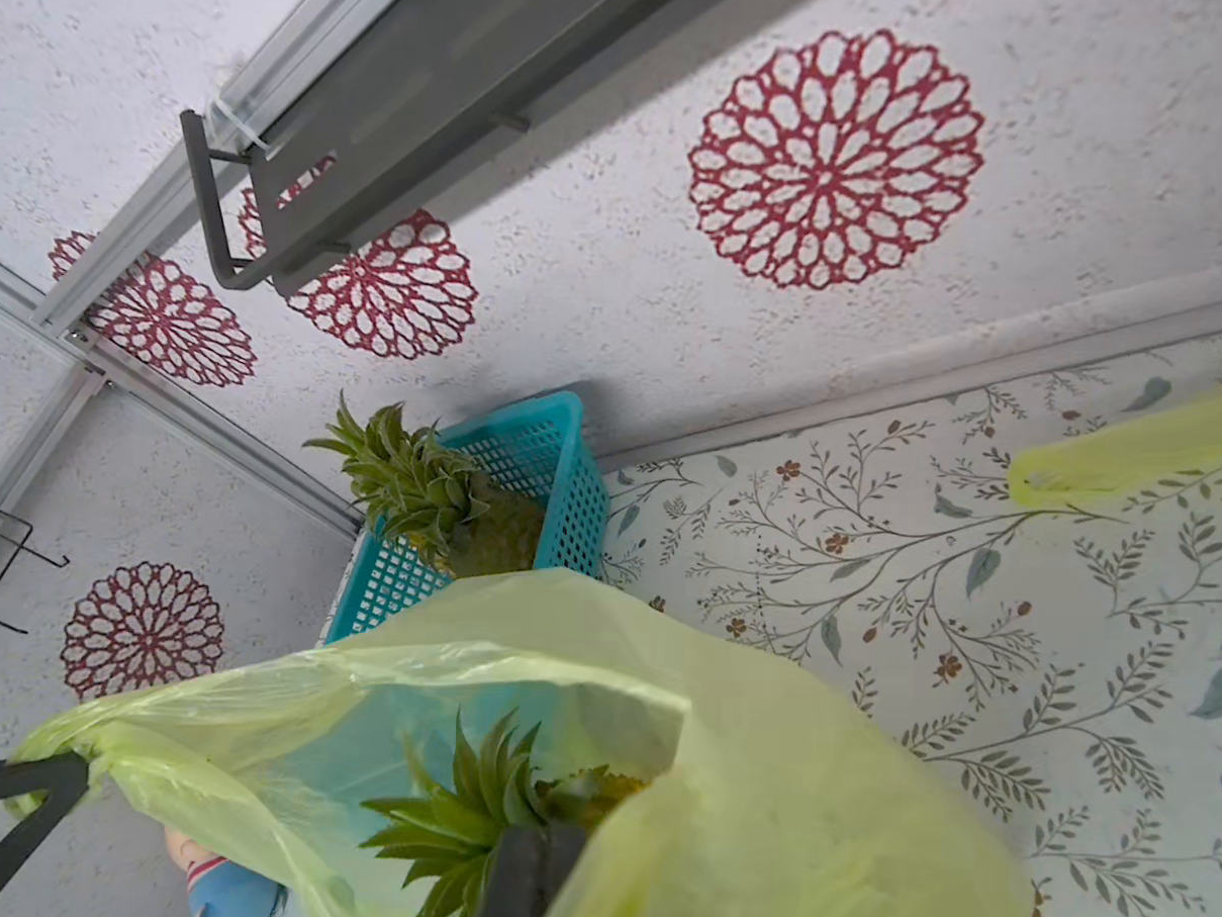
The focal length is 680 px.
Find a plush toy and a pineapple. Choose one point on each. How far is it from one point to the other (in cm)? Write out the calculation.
Plush toy: at (232, 897), depth: about 62.8 cm
Pineapple: at (421, 484), depth: about 51.9 cm
Difference across the image: about 40.6 cm
Depth difference = 62.8 - 51.9 = 10.9 cm
Total distance = sqrt(difference across the image^2 + depth difference^2) = sqrt(40.6^2 + 10.9^2) = 42.0 cm
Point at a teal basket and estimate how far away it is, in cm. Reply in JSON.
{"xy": [529, 447], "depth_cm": 65.9}
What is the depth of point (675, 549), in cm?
57.5
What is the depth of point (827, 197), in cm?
44.7
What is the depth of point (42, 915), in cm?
68.0
